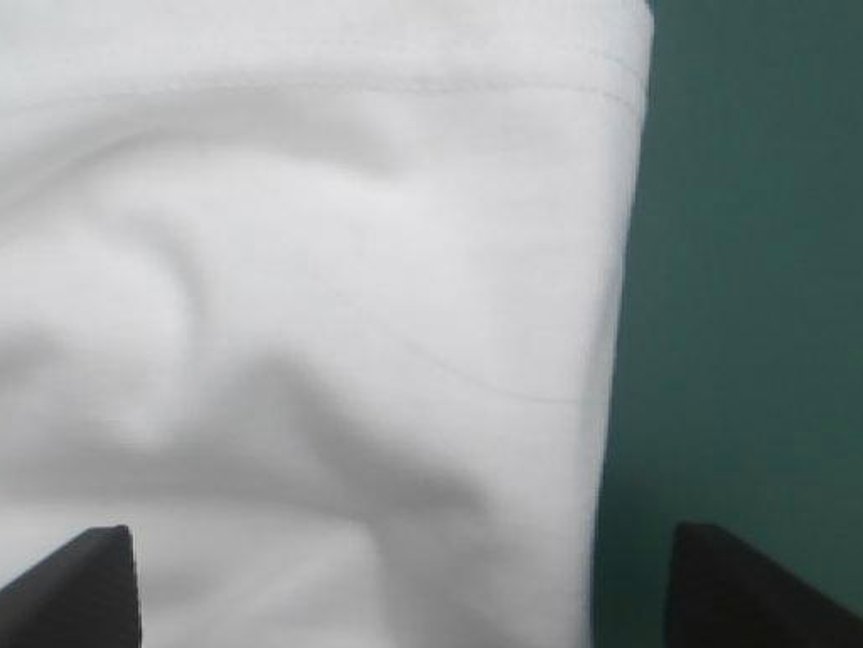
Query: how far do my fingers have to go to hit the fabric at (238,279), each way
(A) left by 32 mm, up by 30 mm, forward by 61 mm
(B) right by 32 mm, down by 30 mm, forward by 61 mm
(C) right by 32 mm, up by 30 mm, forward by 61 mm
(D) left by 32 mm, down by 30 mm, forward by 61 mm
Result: (A)
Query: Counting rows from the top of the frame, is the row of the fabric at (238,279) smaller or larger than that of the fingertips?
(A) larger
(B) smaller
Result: (B)
